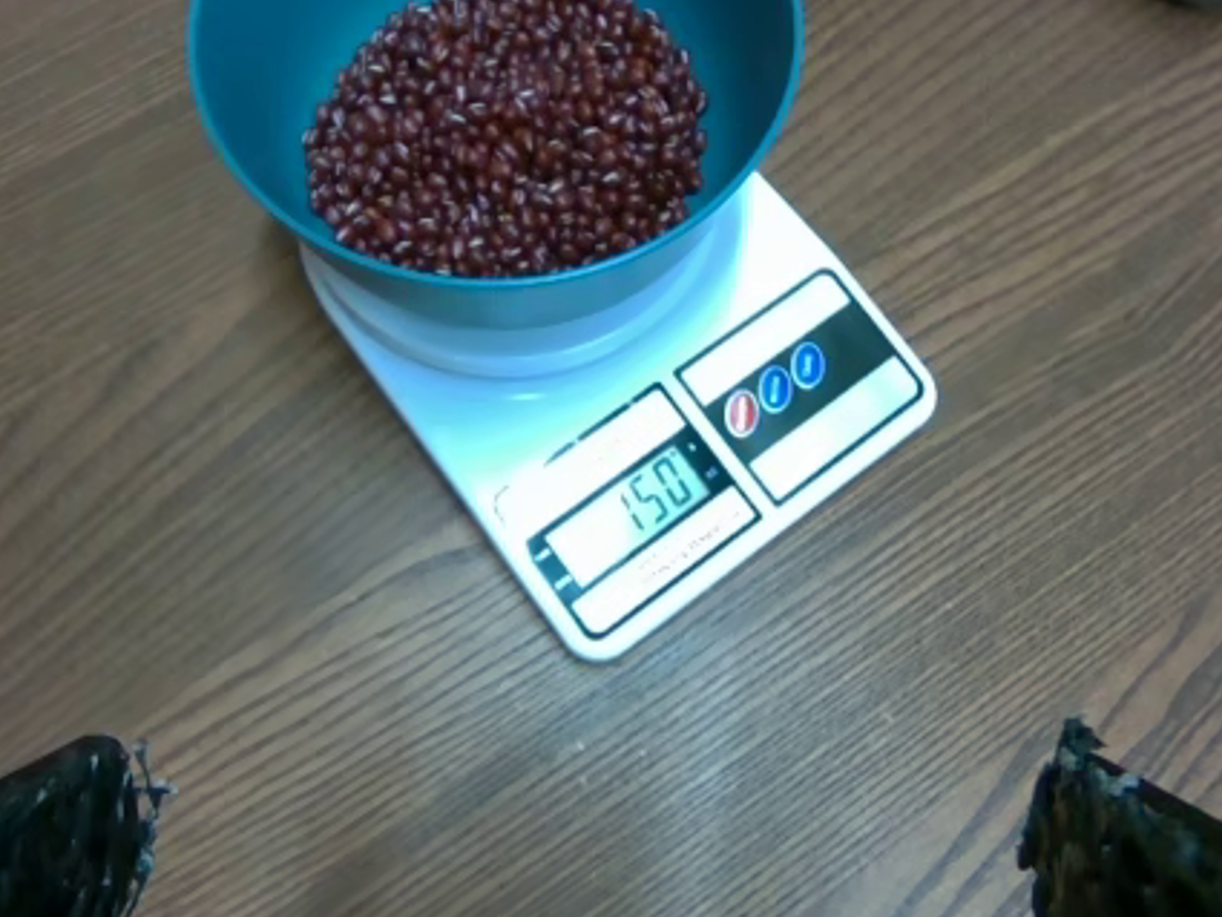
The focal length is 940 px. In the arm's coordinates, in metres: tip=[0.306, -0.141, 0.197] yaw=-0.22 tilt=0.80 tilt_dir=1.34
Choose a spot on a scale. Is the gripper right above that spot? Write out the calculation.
Scale: pixel (639, 432)
Spot straight below the gripper: (586, 795)
Offset right in the picture ≈ 0.016 m
Offset up in the picture ≈ 0.111 m
Picture right, in the arm's axes = (cos(yaw), sin(yaw)) = (cos(-0.22), sin(-0.22)) = (0.976, -0.218)
Picture up, in the arm's axes = (-sin(yaw), cos(yaw)) = (0.218, 0.976)
Move = offset right · picture right + offset up · picture up = 0.016 · (0.976, -0.218) + 0.111 · (0.218, 0.976) = (0.040, 0.105) m
Target = tip + move = (0.306, -0.141) + (0.040, 0.105) = (0.346, -0.036) m
Distance to move = √(0.040² + 0.105²) = 0.112 m
Lined up (within 0.02 m)? 0.112 ≥ 0.02, so no
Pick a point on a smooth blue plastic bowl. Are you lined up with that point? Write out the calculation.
Smooth blue plastic bowl: pixel (294, 1)
Spot straight below the gripper: (586, 795)
Offset right in the picture ≈ -0.093 m
Offset up in the picture ≈ 0.230 m
Picture right, in the arm's axes = (cos(yaw), sin(yaw)) = (cos(-0.22), sin(-0.22)) = (0.976, -0.218)
Picture up, in the arm's axes = (-sin(yaw), cos(yaw)) = (0.218, 0.976)
Move = offset right · picture right + offset up · picture up = -0.093 · (0.976, -0.218) + 0.230 · (0.218, 0.976) = (-0.041, 0.245) m
Target = tip + move = (0.306, -0.141) + (-0.041, 0.245) = (0.265, 0.104) m
Distance to move = √((-0.041)² + 0.245²) = 0.248 m
Lined up (within 0.02 m)? 0.248 ≥ 0.02, so no
